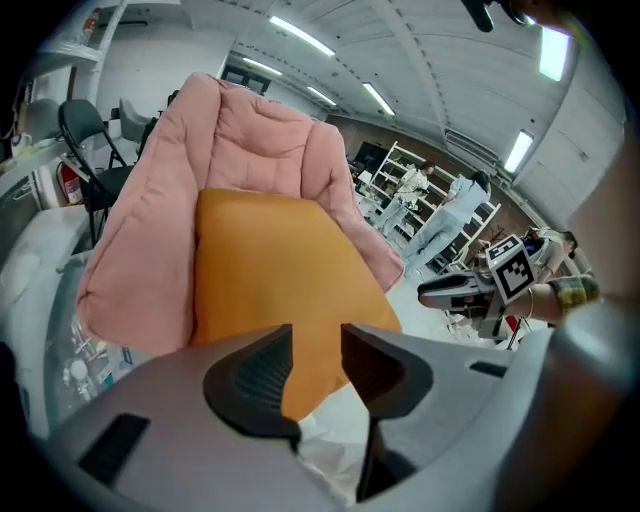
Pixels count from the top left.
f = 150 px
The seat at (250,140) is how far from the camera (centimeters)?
42.2

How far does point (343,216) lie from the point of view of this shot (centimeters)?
47.8

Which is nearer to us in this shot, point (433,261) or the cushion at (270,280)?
cushion at (270,280)

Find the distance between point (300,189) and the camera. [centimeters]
58.5

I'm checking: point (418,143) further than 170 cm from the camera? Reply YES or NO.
YES

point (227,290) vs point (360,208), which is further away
point (360,208)

